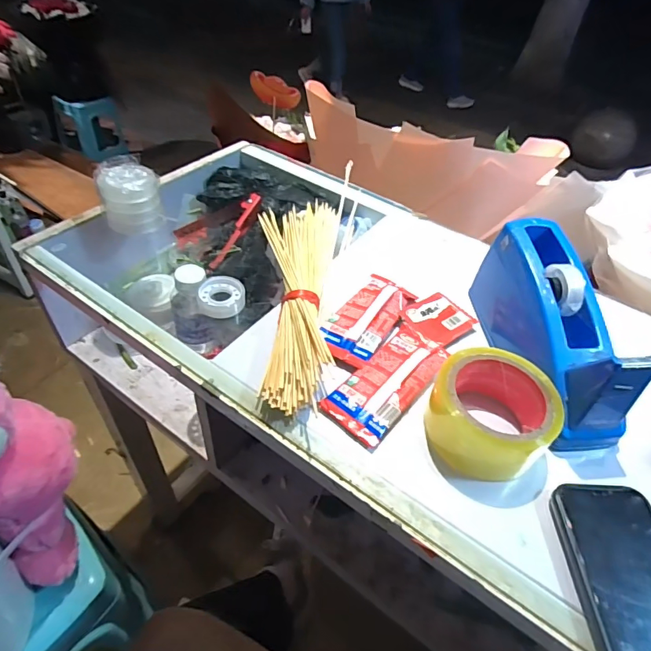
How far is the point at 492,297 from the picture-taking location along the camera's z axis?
509 millimetres

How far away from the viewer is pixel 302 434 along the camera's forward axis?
397 mm

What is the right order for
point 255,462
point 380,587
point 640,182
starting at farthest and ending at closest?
point 640,182 → point 255,462 → point 380,587

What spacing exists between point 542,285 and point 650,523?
20.9cm

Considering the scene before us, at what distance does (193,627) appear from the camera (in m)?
0.436

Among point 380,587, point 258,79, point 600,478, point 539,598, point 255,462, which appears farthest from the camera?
point 258,79

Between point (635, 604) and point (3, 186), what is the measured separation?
2.144 m

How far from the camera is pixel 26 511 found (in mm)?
478

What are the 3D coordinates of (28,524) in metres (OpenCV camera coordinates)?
(-0.320, 0.214, 0.492)

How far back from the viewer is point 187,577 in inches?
40.13

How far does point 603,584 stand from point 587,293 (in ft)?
0.774

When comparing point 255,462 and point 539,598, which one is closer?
point 539,598

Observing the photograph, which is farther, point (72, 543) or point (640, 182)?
point (640, 182)

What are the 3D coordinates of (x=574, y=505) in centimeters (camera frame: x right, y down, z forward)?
(19.5, 14.0, 35.7)

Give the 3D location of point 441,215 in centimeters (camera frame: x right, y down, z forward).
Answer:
(22.3, -21.2, 88.3)

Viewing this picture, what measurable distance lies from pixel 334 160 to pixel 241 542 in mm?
846

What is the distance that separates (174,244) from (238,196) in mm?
126

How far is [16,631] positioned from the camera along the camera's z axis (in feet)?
1.799

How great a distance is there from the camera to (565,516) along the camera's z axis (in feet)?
1.154

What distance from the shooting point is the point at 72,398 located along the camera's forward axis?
1.393 meters

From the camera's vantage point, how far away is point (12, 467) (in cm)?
43.9

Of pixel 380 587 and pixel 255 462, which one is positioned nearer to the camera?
pixel 380 587

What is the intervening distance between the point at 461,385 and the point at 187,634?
348mm
